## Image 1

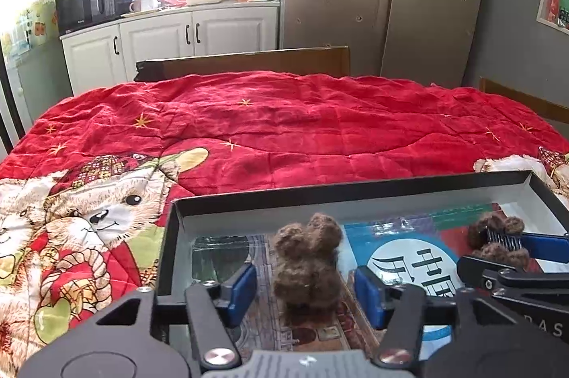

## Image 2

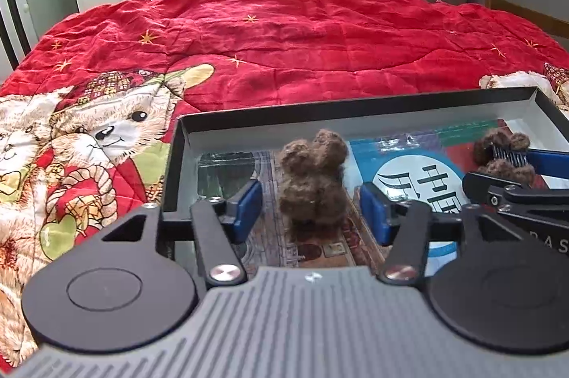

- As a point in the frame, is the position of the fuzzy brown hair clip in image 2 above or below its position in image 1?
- Above.
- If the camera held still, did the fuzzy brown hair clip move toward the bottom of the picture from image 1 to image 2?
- No.
